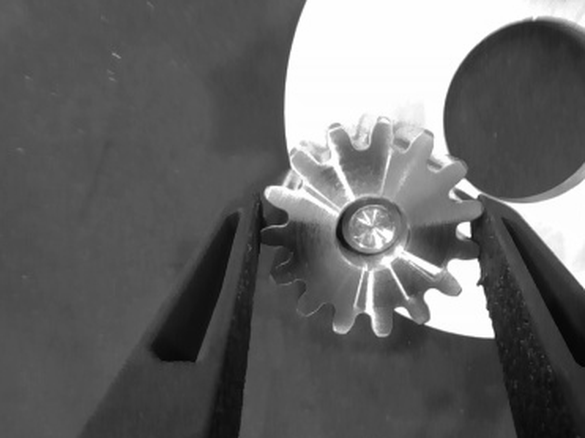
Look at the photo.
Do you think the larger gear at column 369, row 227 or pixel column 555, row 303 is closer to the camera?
Pixel column 555, row 303

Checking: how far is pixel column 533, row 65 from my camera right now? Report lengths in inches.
5.7 inches

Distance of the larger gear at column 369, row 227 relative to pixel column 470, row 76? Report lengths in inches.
2.5 inches

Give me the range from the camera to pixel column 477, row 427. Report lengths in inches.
7.0 inches

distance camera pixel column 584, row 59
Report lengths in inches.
5.7 inches

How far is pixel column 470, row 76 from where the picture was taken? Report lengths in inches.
5.8 inches

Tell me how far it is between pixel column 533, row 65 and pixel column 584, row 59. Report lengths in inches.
0.6 inches

